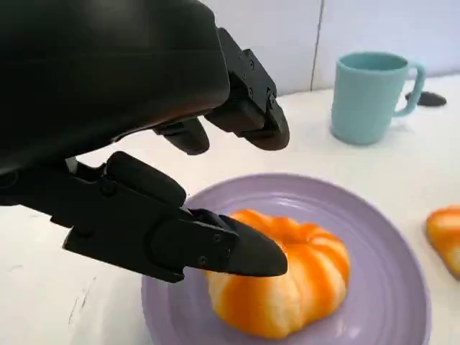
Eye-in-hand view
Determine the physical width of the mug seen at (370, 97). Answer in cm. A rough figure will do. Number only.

10

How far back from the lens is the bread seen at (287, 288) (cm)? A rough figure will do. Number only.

17

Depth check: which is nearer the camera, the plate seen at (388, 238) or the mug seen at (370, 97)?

plate

